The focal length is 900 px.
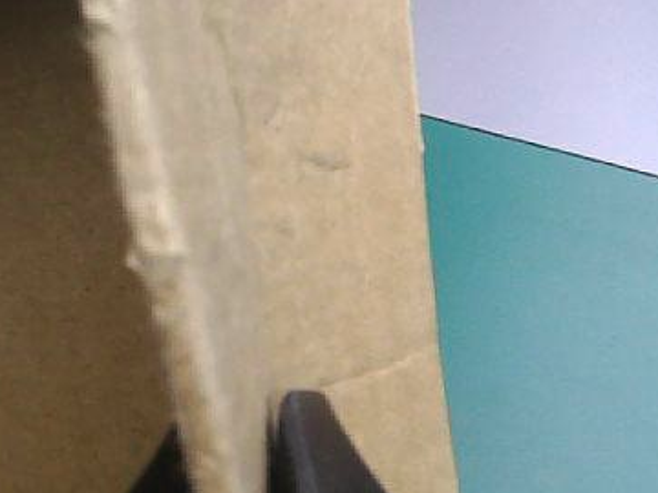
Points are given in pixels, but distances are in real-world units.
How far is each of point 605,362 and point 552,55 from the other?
0.239 metres

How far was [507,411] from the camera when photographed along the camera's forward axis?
1.615ft

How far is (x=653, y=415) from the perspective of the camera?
0.482m

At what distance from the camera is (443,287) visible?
0.537 metres

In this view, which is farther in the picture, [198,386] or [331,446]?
[331,446]

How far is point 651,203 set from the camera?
21.70 inches

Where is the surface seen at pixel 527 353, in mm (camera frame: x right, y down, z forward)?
(107, 58, 509)

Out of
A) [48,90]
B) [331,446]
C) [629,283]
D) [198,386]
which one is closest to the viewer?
[198,386]

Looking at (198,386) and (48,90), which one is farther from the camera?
(48,90)

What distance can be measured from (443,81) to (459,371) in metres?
0.230

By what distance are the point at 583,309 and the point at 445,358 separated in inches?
3.23

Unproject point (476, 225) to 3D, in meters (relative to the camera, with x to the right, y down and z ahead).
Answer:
(0.089, -0.013, 0.559)

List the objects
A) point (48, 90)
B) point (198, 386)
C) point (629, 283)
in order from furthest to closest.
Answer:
1. point (629, 283)
2. point (48, 90)
3. point (198, 386)

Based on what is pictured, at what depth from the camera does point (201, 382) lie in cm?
7.6

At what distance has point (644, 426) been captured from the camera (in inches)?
18.89

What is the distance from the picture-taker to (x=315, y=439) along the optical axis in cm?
10.3

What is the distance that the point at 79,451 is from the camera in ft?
0.644

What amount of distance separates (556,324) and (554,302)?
0.014m

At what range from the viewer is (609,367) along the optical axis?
49.9cm

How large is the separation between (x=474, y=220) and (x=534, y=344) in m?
0.089

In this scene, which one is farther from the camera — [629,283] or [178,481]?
[629,283]

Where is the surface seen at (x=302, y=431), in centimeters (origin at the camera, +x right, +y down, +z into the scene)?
(-0.3, 2.1, 10.5)
